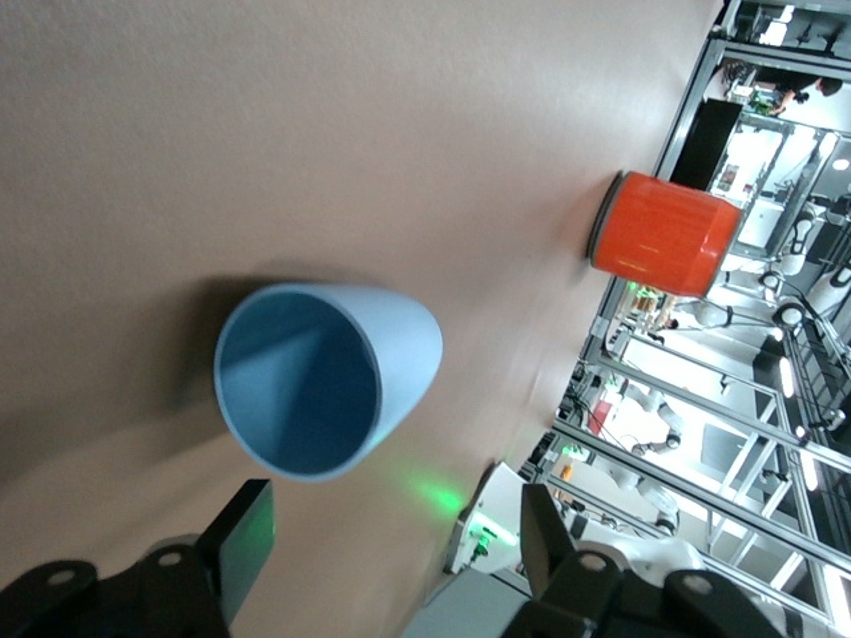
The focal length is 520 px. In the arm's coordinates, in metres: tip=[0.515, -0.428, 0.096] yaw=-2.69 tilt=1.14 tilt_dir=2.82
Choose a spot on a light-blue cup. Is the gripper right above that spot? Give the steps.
Light-blue cup: pixel (323, 366)
Spot straight below the gripper: (182, 387)
Error right in the picture ≈ 0.067 m
Error up in the picture ≈ -0.048 m, ignoring height (the point only appears above the landing spot because of the viewpoint)
Picture right, in the arm's axes = (cos(yaw), sin(yaw)) = (cos(-2.69), sin(-2.69)) = (-0.900, -0.436)
Picture up, in the arm's axes = (-sin(yaw), cos(yaw)) = (0.436, -0.900)
Move = error right × picture right + error up × picture up = 0.067 × (-0.900, -0.436) + (-0.048) × (0.436, -0.900) = (-0.081, 0.014) m
New position = tip + move = (0.515, -0.428) + (-0.081, 0.014) = (0.434, -0.414) m
Distance to move = √((-0.081)² + 0.014²) = 0.082 m
Lined up (within 0.02 m)? 0.082 ≥ 0.02, so no
